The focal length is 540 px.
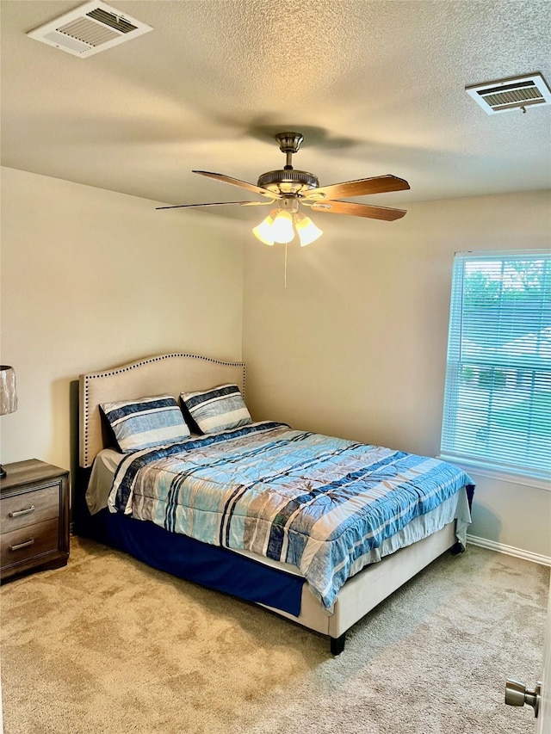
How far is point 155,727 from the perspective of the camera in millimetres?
2125

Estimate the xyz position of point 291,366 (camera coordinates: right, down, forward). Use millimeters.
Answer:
(144, -8, 4922)

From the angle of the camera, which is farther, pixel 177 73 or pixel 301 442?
pixel 301 442

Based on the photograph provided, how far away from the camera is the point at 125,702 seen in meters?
2.24

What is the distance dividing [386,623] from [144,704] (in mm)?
1306

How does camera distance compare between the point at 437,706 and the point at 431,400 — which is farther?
the point at 431,400

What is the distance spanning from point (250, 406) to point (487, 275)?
247 centimetres

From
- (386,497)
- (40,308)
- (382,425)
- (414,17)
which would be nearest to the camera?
(414,17)

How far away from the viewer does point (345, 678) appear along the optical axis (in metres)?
2.44

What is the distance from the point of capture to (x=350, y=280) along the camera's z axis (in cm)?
451

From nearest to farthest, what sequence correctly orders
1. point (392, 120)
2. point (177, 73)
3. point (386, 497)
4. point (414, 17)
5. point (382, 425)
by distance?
point (414, 17)
point (177, 73)
point (392, 120)
point (386, 497)
point (382, 425)

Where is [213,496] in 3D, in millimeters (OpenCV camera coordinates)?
(-347, 728, 3064)

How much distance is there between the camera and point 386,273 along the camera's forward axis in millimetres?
4305

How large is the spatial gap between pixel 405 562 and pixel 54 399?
2.55 metres

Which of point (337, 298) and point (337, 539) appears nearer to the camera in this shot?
point (337, 539)

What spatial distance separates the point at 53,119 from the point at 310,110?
1184 mm

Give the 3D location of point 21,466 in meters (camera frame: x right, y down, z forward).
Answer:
(-1.62, 0.64, 3.46)

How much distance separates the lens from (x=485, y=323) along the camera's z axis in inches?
152

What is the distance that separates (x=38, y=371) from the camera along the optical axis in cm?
368

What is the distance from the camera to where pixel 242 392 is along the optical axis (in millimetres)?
5172

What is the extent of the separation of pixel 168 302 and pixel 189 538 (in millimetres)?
2129

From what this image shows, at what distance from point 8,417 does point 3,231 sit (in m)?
1.19

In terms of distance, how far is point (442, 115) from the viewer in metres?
2.32
